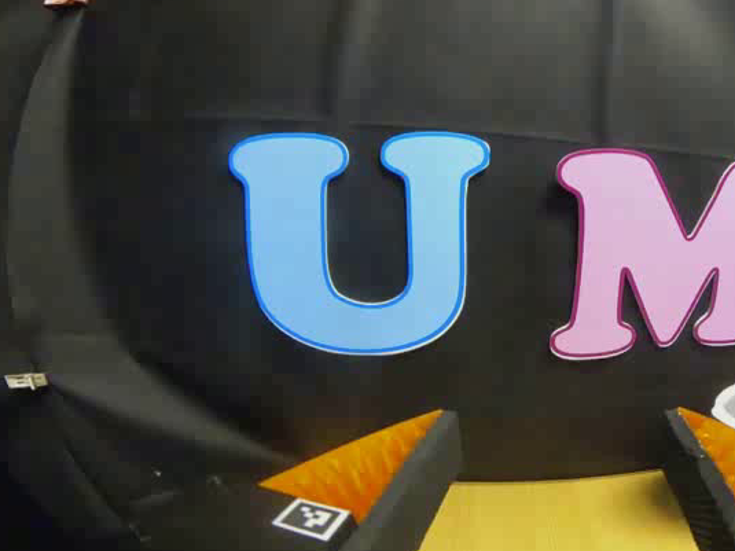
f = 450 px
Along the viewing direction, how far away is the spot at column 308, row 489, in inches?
Approx. 4.1 in

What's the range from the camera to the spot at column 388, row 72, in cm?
Approx. 46.7 cm

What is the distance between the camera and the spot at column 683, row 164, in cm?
Approx. 40.1 cm

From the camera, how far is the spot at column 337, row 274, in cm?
Approx. 54.5 cm

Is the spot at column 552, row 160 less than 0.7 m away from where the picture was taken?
Yes

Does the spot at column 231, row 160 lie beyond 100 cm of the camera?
No

